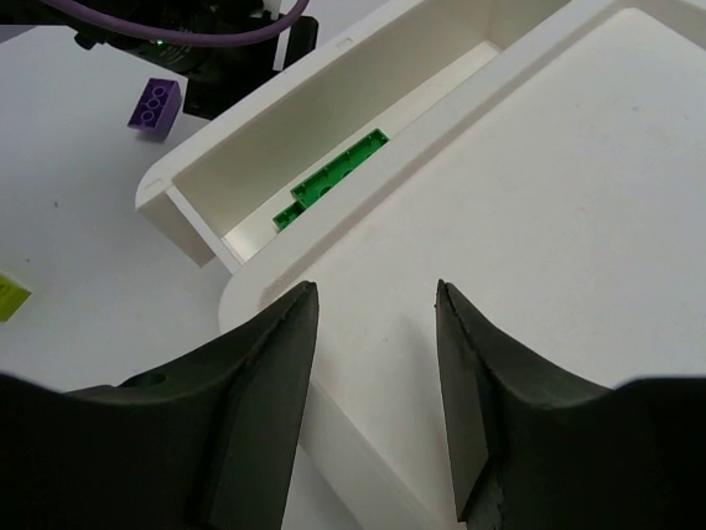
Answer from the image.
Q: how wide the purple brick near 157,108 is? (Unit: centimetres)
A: 4.0
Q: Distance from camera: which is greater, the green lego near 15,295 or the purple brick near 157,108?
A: purple brick
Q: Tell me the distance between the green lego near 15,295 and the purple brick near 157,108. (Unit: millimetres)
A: 221
